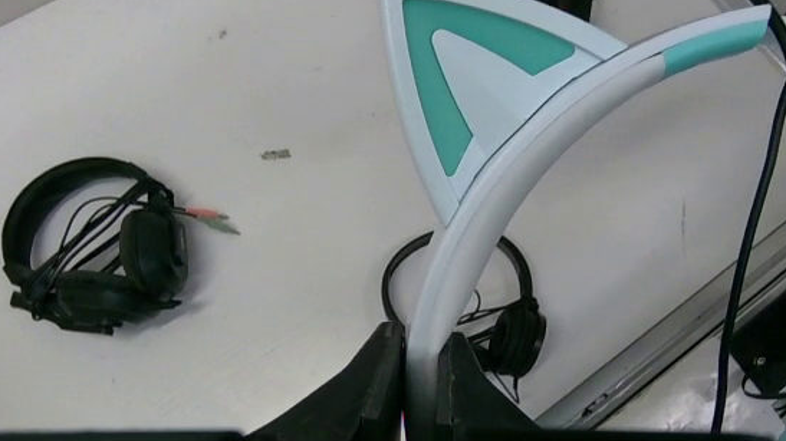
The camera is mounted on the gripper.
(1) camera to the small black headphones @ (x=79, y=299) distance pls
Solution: 49.1 centimeters
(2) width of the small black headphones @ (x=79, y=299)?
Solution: 17.2 centimeters
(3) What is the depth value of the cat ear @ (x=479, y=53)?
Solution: 11.4 centimeters
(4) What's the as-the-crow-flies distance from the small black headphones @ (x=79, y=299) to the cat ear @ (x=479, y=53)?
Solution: 50.4 centimeters
